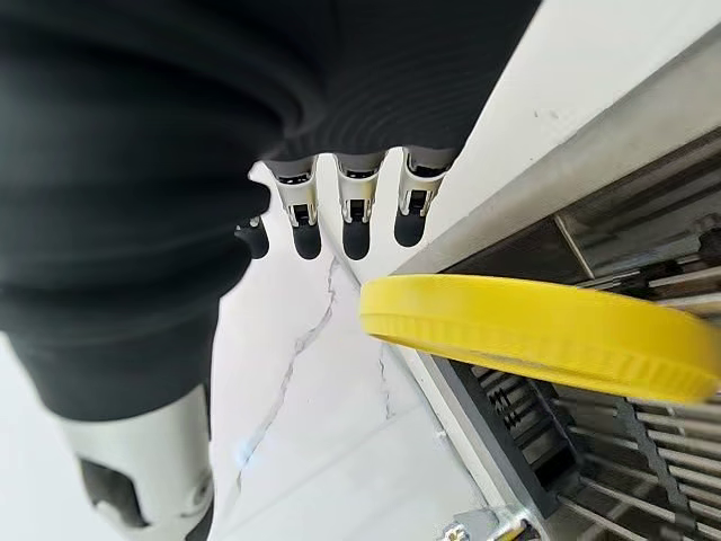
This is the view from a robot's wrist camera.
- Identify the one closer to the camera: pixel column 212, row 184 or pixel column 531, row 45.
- pixel column 212, row 184
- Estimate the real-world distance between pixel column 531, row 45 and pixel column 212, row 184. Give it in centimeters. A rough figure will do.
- approx. 17 cm
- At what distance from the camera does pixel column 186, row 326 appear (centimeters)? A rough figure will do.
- approx. 6 cm
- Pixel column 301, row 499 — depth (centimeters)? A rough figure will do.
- approx. 48 cm
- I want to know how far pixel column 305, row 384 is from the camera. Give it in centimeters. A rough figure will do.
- approx. 49 cm
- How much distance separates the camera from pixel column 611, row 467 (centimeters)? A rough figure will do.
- approx. 34 cm
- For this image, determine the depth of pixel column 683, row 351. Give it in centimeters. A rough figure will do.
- approx. 14 cm
